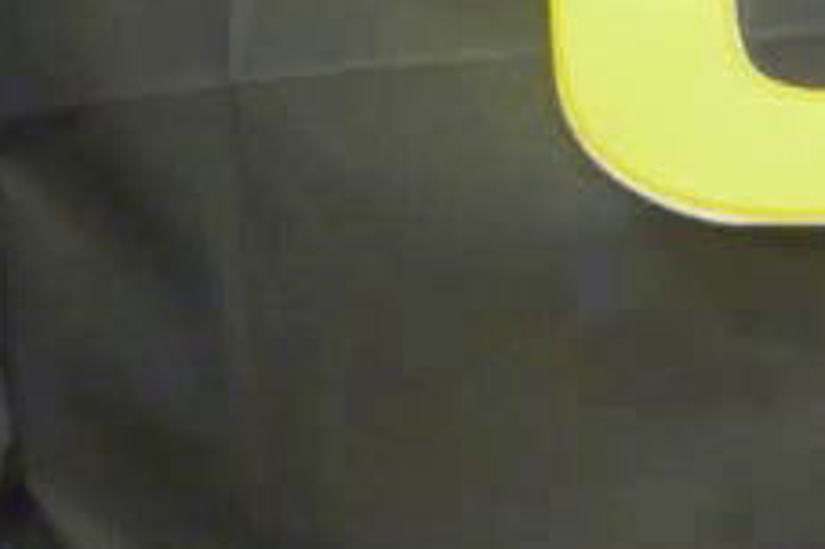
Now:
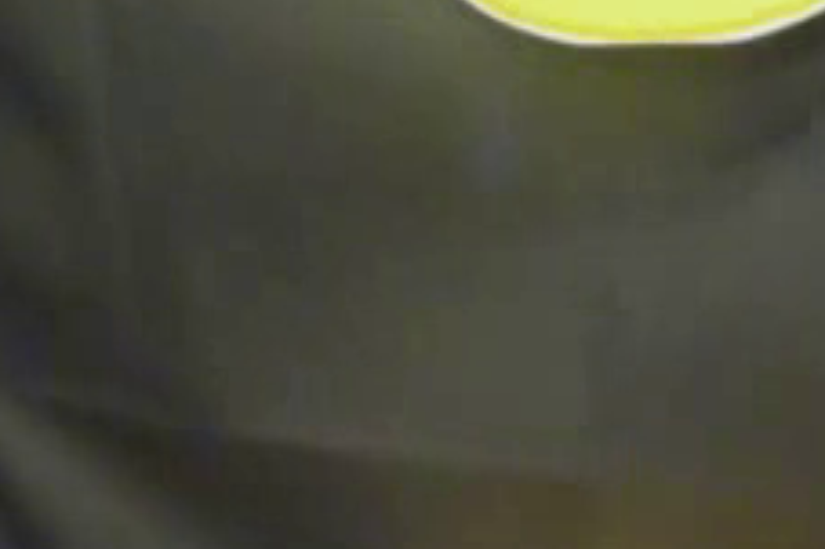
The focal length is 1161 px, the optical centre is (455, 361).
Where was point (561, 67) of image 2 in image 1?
[704, 241]
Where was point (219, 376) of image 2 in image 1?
[347, 530]
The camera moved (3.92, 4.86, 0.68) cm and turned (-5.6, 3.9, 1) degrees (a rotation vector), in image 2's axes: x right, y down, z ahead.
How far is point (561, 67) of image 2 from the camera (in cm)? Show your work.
Match in image 1: (704, 241)
Lens distortion: too large to triangulate
Estimated depth ≈ 70.3 cm
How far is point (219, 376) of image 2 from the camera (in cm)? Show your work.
Match in image 1: (347, 530)
Lens distortion: too large to triangulate
Estimated depth ≈ 85.6 cm
